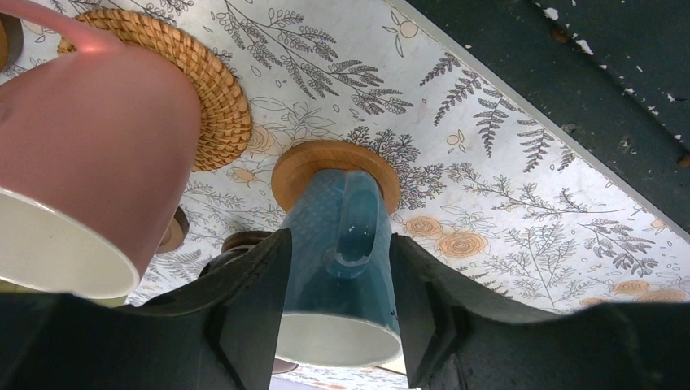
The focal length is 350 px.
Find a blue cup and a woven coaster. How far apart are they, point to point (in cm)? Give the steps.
Blue cup: at (343, 248), depth ≈ 15.6 cm
Woven coaster: at (137, 28), depth ≈ 16.8 cm
Offset in the image plane ≈ 14.4 cm
Depth offset = 16.8 - 15.6 = 1.2 cm
Distance = √(offset in the image plane² + depth offset²) = √(14.4² + 1.2²) = 14.4 cm
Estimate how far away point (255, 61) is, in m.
0.182
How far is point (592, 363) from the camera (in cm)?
3.7
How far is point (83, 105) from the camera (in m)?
0.128
